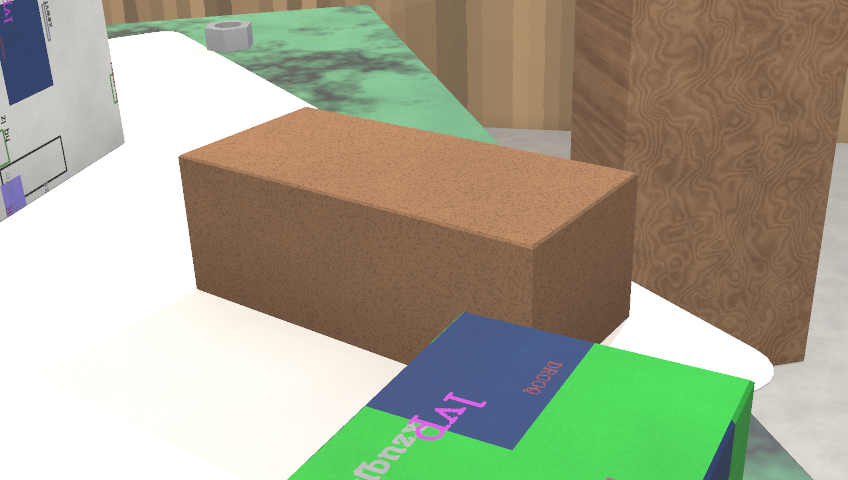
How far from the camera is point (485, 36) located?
309.9 cm

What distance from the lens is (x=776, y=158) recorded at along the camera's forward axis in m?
1.693

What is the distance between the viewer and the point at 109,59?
0.544 meters

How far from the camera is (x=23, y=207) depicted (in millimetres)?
483

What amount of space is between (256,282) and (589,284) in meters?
0.125

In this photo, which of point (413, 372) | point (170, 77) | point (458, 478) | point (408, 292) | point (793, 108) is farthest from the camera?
point (793, 108)

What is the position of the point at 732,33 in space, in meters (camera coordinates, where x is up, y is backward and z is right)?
(0.326, -1.580, 0.487)

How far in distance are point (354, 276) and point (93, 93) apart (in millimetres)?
261

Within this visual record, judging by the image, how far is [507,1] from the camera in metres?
3.038

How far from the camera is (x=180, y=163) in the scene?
375 millimetres

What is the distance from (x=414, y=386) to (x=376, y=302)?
149mm

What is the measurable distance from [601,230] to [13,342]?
0.215 metres

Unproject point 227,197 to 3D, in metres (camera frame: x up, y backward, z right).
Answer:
(0.016, -0.366, -0.072)

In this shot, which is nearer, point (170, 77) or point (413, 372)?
point (413, 372)

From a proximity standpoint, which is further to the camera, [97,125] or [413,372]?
[97,125]

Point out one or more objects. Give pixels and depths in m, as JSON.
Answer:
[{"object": "box", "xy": [407, 231], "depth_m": 0.319}]

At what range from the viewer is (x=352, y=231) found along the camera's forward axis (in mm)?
333

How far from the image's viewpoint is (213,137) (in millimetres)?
572
